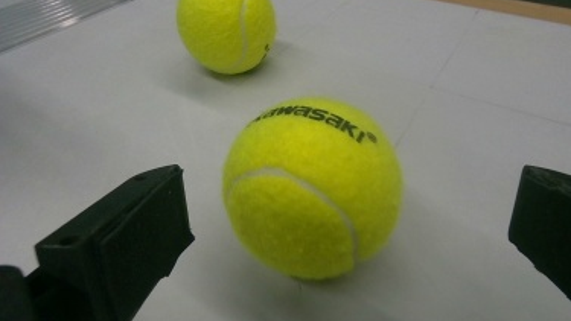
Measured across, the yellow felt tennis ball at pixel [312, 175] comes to 6.0 cm.
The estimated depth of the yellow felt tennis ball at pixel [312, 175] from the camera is 9.6 cm.
